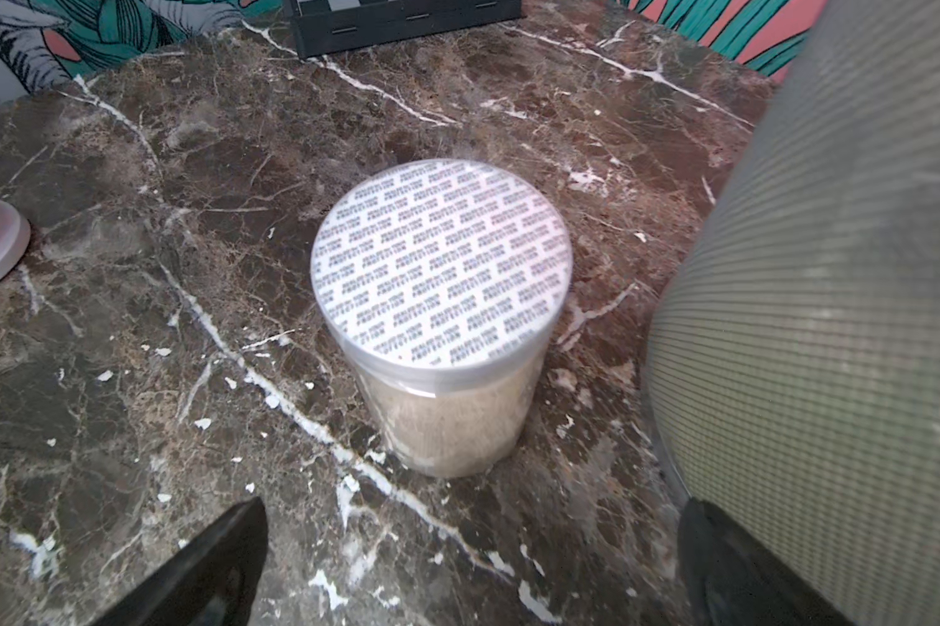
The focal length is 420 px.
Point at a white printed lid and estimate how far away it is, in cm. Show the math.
Location: (443, 260)
Endpoints: (311, 264), (572, 264)
Span in pixels = 572 - 311 = 261 px
Physical span ≈ 8.2 cm
Depth = focal length × physical span / span in pixels = 420 × 8.2 / 261 = 13.2 cm
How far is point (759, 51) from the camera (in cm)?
44.0
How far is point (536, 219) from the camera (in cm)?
14.2
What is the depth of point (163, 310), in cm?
26.2
